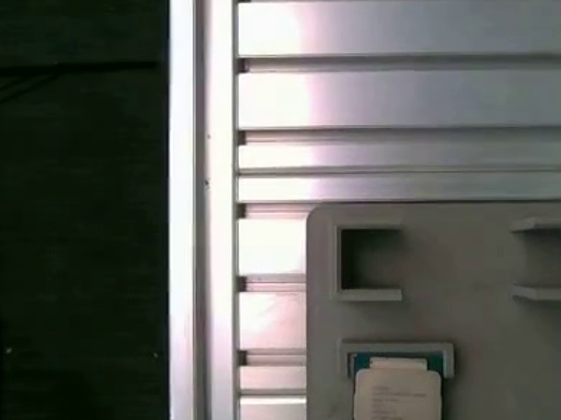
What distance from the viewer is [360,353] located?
0.932 feet

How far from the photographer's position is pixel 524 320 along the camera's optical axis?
0.937 ft

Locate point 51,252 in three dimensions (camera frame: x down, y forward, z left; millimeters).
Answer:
(87, 1210, 463)

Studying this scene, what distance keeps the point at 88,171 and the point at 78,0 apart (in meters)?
0.359

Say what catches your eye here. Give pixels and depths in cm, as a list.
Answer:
- grey fixture [504, 354]: 28.6 cm
- slatted worktop [461, 94]: 30.4 cm
- cpu [399, 397]: 27.6 cm
- tabletop [518, 94]: 30.0 cm

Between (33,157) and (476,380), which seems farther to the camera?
(33,157)

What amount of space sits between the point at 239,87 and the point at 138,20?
989 millimetres

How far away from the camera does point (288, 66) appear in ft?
1.049

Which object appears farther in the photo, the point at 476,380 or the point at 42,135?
the point at 42,135

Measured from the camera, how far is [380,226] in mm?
262

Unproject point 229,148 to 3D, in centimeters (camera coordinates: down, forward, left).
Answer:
(-3.3, 31.9, 2.7)

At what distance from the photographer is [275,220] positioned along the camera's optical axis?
1.029ft

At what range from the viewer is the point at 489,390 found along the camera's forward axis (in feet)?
0.937

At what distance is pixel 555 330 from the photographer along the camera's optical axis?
0.929 feet

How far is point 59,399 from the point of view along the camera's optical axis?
3.881ft

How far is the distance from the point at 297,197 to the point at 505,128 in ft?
0.392

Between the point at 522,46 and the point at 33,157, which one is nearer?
the point at 522,46

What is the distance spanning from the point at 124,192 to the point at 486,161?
99.3 cm
